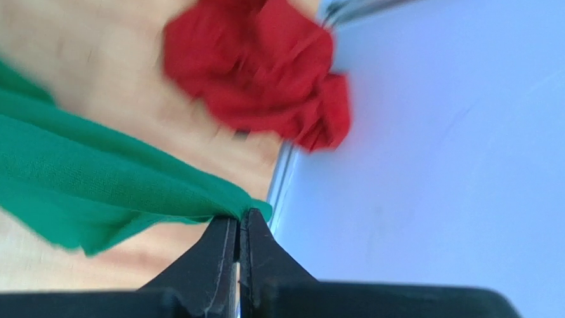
Input: Camera-to-point at (143, 87) range in centimetres? Don't use digits.
Output: forty-five centimetres
Input: Compute the depth of the crumpled red t-shirt at (265, 52) in camera coordinates. (Unit: centimetres) Don't use digits.
Output: forty-seven centimetres
Input: Given the point at (247, 59) and the point at (339, 95), return the one closer to the camera.
Output: the point at (247, 59)
